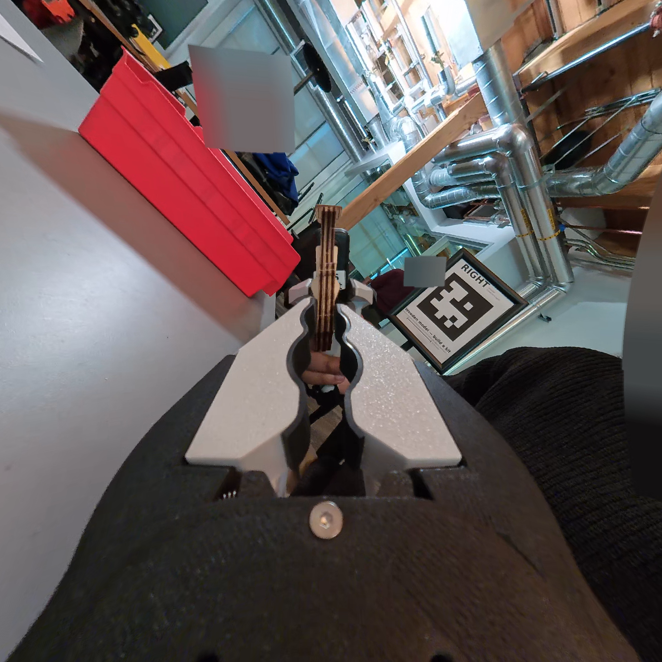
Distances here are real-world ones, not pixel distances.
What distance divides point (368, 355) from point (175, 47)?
7.120m

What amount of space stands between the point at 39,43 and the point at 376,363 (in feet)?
2.260

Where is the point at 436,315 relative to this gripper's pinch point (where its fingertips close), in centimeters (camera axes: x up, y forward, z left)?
(3.2, 68.6, -31.8)

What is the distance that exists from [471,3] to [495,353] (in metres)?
2.757

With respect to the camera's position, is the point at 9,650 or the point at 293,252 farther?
the point at 293,252

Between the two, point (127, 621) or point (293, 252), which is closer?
point (127, 621)

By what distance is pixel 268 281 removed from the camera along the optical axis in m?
0.417

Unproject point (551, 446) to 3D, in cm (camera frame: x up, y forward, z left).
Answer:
(-9.9, 23.7, -18.8)

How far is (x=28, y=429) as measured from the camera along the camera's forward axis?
0.108m

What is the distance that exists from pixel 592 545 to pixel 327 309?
230mm

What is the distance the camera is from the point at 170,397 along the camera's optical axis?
0.575 feet

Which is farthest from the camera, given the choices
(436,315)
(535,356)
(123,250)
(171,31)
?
(171,31)

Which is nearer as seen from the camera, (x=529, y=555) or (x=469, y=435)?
(x=529, y=555)

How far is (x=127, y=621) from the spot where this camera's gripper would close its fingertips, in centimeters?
12.9

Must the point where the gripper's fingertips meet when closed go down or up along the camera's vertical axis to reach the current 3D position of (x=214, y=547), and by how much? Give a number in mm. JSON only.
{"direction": "down", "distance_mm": 51}

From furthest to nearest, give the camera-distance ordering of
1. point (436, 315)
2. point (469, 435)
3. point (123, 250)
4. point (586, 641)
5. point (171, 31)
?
1. point (171, 31)
2. point (436, 315)
3. point (123, 250)
4. point (469, 435)
5. point (586, 641)

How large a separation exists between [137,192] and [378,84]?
4.713 metres

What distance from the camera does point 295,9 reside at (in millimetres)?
3985

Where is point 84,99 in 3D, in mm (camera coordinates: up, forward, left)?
(342, 410, 363)

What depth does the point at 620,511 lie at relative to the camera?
0.184 metres

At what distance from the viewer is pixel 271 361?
0.093m

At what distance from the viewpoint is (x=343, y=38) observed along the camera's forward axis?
12.051 ft

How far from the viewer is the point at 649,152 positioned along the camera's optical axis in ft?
5.410

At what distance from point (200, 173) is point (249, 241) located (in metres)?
0.095

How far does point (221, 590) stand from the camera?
4.2cm

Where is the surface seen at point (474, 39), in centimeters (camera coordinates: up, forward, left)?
(205.7, 195.9, -101.6)

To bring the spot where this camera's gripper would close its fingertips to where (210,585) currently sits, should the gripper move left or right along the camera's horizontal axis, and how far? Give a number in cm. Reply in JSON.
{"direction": "left", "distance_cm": 1.8}
